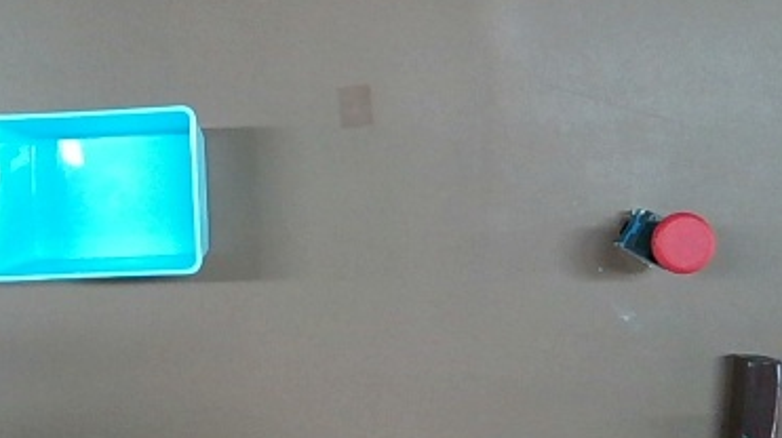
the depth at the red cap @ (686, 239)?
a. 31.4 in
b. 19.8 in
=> b
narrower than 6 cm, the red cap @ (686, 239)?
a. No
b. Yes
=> b
